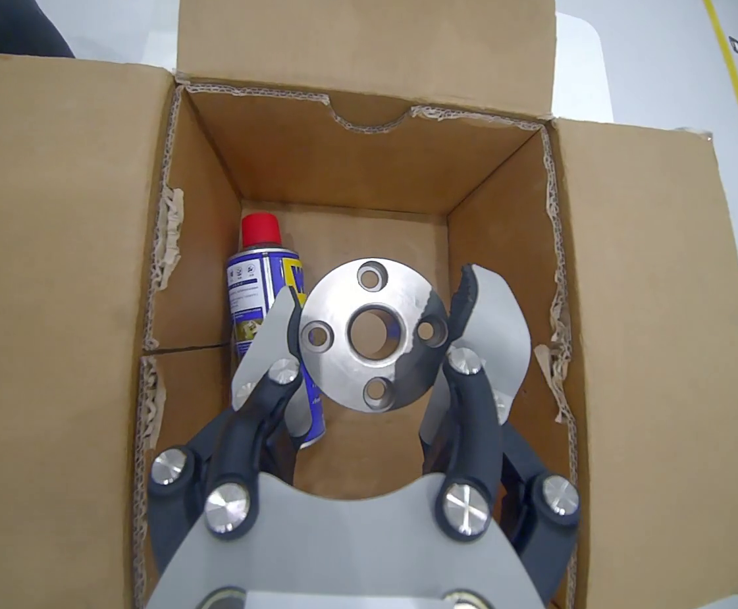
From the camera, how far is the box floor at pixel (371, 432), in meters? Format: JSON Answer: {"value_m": 0.307}
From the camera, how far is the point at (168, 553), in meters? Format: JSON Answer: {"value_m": 0.061}
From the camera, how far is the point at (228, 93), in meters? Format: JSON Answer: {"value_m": 0.170}
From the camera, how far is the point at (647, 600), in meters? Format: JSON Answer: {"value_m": 0.162}
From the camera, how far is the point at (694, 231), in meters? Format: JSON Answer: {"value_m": 0.187}
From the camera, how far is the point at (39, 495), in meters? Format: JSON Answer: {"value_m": 0.124}
